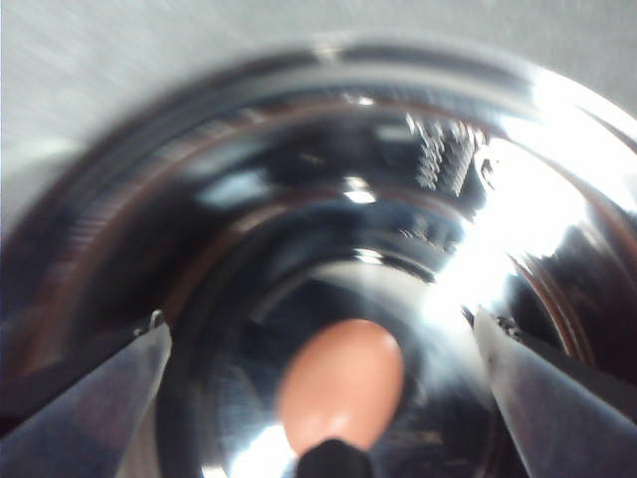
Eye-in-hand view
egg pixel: (x=341, y=383)
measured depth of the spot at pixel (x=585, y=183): 14.5 cm.
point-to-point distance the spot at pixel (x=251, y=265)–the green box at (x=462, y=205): Green box not visible.
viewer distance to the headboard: No headboard visible.
